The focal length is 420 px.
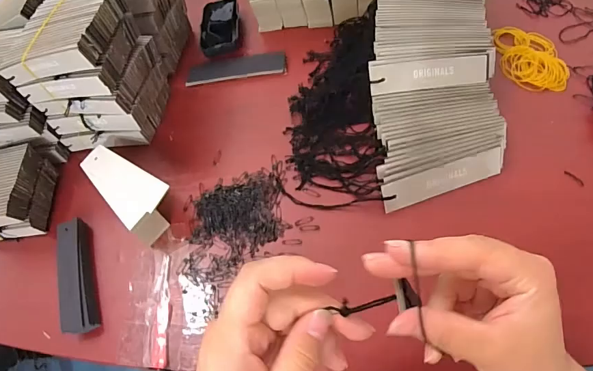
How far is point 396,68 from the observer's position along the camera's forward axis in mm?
411

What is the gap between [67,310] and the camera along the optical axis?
1.250ft

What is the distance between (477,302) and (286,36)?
1.456 feet

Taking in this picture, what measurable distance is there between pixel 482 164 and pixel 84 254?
0.427 metres

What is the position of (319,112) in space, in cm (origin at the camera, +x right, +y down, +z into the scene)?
(2.4, -8.0, 45.6)

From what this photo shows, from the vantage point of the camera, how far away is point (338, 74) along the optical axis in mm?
479

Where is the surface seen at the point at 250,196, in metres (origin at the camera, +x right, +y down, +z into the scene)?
(-0.046, 0.011, 0.422)

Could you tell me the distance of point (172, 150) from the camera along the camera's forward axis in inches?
18.80

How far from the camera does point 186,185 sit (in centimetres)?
45.0

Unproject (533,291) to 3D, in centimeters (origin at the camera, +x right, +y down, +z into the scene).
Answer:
(11.5, 5.0, 17.6)

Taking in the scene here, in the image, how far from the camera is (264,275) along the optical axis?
0.653ft

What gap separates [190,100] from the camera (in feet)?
1.671

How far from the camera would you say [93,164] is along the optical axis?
431 millimetres

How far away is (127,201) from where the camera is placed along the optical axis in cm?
39.5

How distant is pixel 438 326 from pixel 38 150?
0.493 metres

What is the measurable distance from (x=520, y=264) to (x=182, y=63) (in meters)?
0.504
